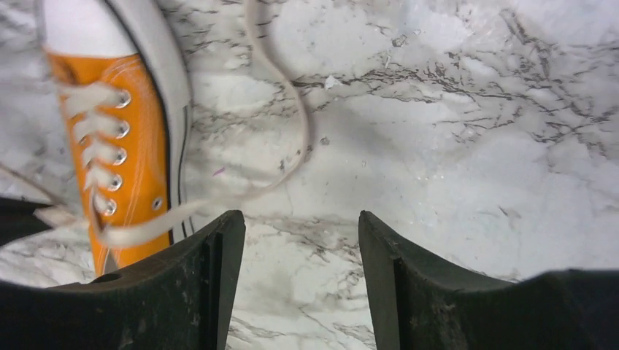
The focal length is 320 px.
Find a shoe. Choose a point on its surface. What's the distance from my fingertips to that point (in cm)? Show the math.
Where the fingertips would meet: at (300, 217), depth ≈ 14.9 cm
Shoe: at (110, 49), depth ≈ 16.5 cm
Ahead = object depth − fingertip depth = 16.5 − 14.9 = 1.6 cm
Right of the fingertips ≈ -10.0 cm
Down from the fingertips ≈ -8.6 cm
Total distance = √(ahead² + right² + down²) = √(1.6² + (-10.0)² + (-8.6)²) = 13.3 cm
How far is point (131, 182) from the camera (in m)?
0.193
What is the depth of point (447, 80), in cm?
17.3
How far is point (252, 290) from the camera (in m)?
0.276
